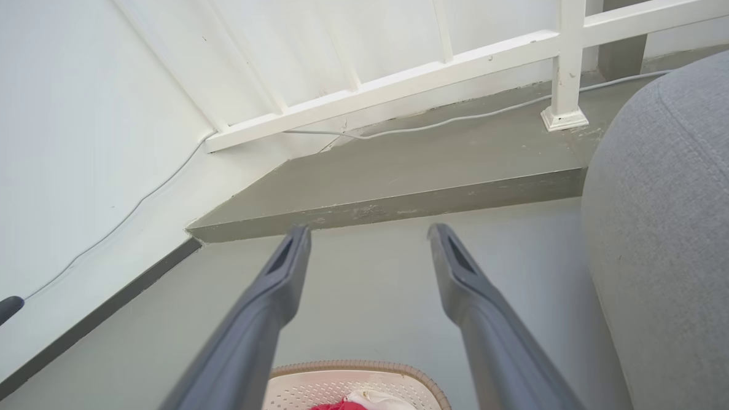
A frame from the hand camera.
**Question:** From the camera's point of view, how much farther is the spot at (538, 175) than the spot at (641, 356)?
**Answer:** From the camera, the spot at (538, 175) is more distant than the spot at (641, 356) by 30.4 cm.

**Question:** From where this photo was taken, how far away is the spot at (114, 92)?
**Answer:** In camera coordinates, the spot at (114, 92) has a depth of 65.6 cm.

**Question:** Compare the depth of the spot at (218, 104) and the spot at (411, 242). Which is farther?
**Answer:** Of the pair the spot at (218, 104) and the spot at (411, 242), the one farther out is the spot at (218, 104).

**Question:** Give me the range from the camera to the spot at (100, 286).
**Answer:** From where the picture was taken, the spot at (100, 286) is about 81.6 cm away.

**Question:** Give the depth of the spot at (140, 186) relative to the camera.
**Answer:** The photo places the spot at (140, 186) at a depth of 76.7 cm.

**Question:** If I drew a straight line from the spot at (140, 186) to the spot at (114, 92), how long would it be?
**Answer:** Going straight from the spot at (140, 186) to the spot at (114, 92) covers 23.6 cm.

